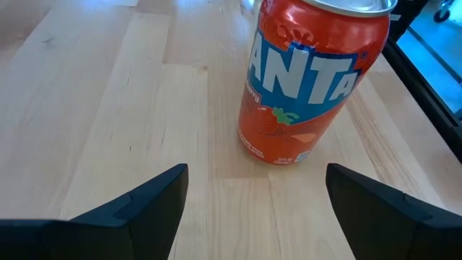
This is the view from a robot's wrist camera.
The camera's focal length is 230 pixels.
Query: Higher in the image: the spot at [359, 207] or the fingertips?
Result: The fingertips.
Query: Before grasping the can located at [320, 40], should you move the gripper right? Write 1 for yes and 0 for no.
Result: 1
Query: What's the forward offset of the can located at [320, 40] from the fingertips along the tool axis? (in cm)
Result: Approximately 1.2 cm.
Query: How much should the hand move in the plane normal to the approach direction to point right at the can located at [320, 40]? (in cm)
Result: Right by 2.7 cm, up by 5.9 cm.
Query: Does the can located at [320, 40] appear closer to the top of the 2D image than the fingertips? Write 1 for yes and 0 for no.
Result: 1.
